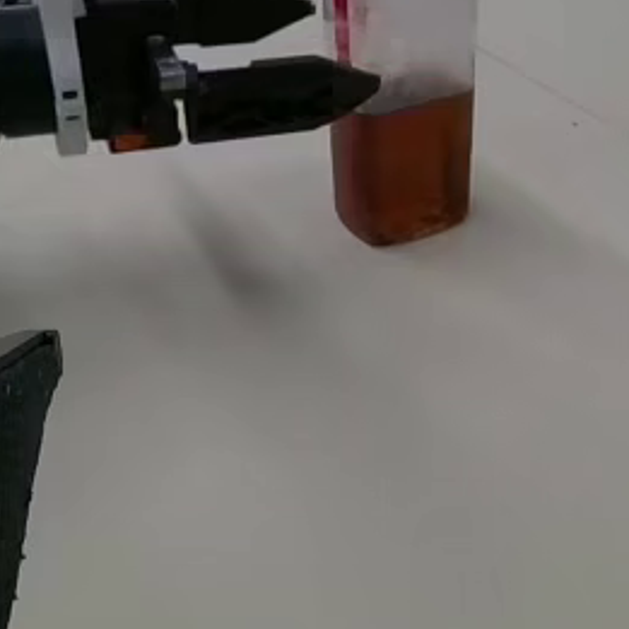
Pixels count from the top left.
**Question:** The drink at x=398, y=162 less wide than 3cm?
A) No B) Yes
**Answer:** A)

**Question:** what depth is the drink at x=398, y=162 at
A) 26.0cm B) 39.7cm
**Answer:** B)

